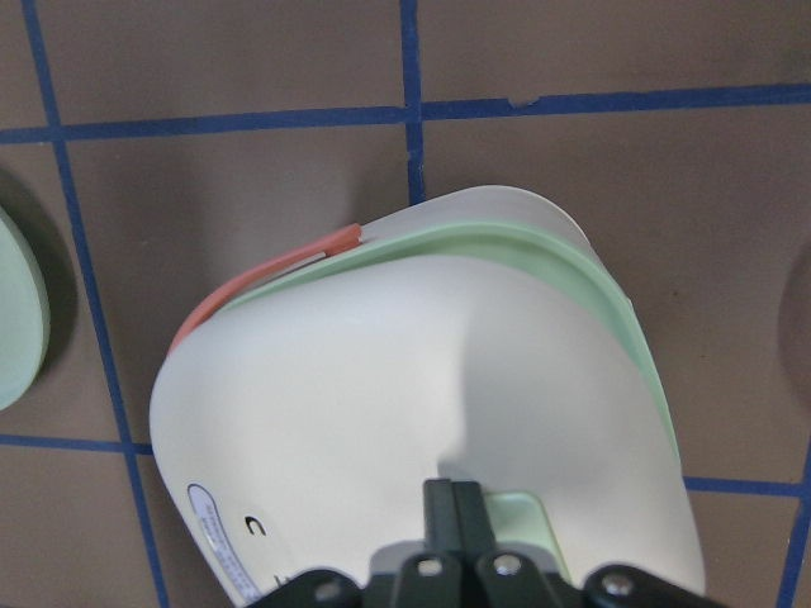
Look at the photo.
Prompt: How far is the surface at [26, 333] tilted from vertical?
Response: About 82°.

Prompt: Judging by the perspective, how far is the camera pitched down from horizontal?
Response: About 67°.

